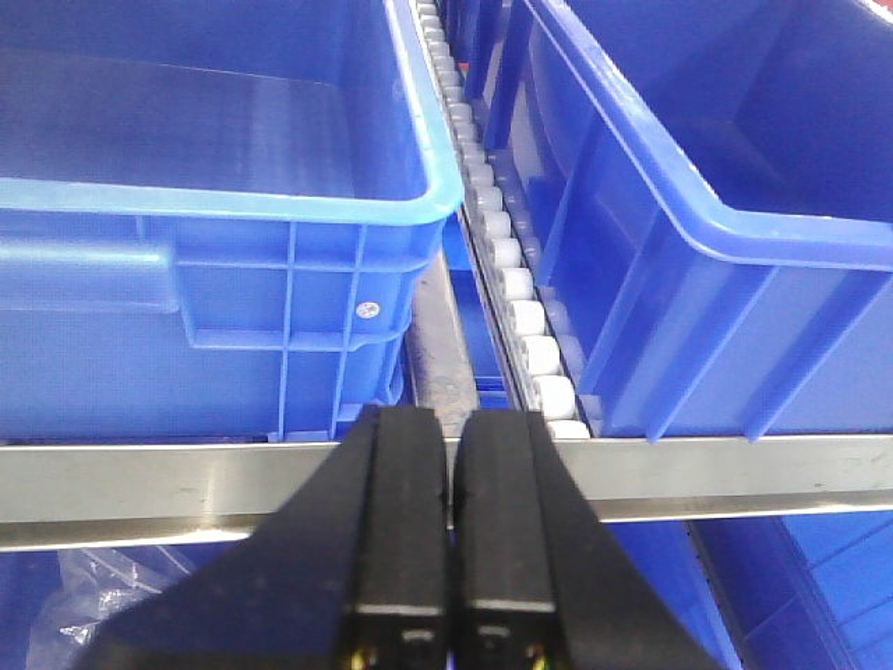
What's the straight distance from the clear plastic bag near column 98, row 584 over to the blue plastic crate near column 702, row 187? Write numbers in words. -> seventy centimetres
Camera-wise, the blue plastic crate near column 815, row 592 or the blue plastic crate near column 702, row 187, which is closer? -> the blue plastic crate near column 702, row 187
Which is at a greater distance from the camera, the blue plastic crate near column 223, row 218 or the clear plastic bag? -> the clear plastic bag
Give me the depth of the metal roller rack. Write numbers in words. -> thirty-four centimetres
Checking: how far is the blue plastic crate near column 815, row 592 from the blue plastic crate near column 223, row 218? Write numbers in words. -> eighty-three centimetres
